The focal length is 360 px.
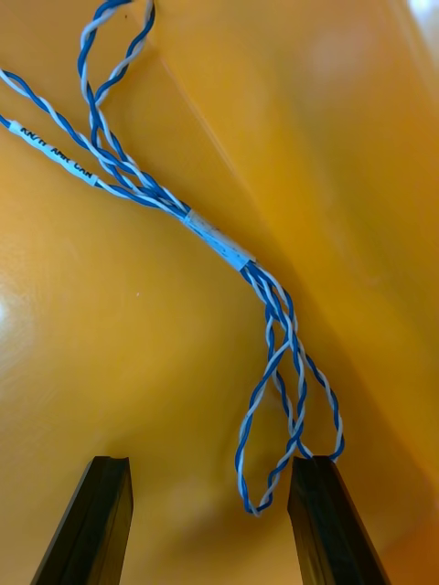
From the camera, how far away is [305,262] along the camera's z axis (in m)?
0.10

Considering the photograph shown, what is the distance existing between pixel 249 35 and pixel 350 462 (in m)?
0.13

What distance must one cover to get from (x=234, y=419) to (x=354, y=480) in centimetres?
4.7

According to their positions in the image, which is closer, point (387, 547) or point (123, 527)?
point (123, 527)

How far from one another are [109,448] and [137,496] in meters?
0.02

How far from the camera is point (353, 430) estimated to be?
4.46 inches

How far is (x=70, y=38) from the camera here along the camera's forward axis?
88mm

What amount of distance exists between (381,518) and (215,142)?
0.13m

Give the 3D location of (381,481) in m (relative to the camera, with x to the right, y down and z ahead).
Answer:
(0.056, 0.062, 0.117)

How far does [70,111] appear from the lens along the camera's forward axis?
0.295ft

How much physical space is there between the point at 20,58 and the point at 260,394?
0.11 metres

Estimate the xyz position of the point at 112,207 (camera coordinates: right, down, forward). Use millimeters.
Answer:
(-26, -22, 94)

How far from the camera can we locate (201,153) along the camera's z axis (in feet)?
0.32

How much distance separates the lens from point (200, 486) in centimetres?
10.9

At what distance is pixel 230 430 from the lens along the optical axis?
4.22 inches

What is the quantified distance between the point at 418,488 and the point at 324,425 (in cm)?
4.3

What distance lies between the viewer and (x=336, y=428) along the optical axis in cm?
11.1

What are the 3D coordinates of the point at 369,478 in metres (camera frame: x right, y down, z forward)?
(0.052, 0.061, 0.116)

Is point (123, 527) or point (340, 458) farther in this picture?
point (340, 458)

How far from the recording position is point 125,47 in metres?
0.09
